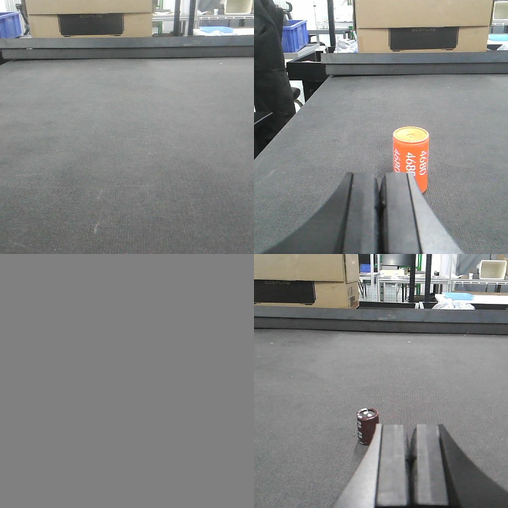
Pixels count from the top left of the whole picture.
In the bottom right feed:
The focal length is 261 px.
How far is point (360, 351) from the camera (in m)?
0.720
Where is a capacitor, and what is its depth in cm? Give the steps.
Position in the image: (366, 425)
Edge pixels: (367, 408), (367, 444)
Span in pixels = 444 - 408 = 36 px
Physical span ~ 5.1 cm
Depth = focal length * physical span / span in pixels = 261 * 5.1 / 36 = 37.0 cm
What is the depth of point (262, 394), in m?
0.490
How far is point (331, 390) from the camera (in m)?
0.511
